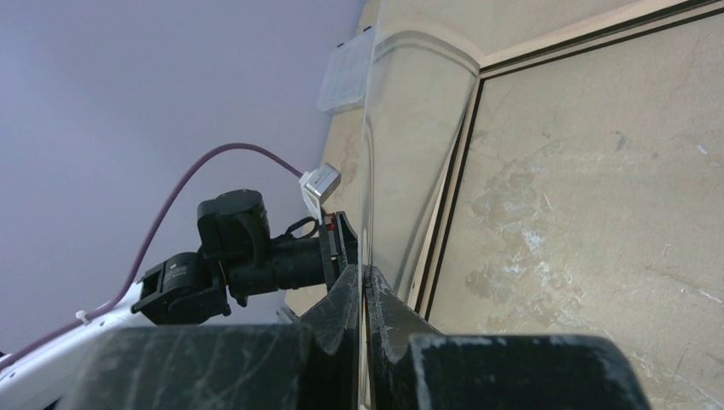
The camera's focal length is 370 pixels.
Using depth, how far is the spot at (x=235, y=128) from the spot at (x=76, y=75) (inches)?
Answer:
Approximately 10.5 in
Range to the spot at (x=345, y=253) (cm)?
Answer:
Approximately 41.7 cm
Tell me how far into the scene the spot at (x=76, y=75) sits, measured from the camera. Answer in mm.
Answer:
Approximately 620 mm
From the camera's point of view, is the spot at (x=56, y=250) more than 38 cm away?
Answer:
Yes
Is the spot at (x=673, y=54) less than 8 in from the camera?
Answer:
No
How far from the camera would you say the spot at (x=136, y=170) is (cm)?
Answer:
Approximately 67.5 cm
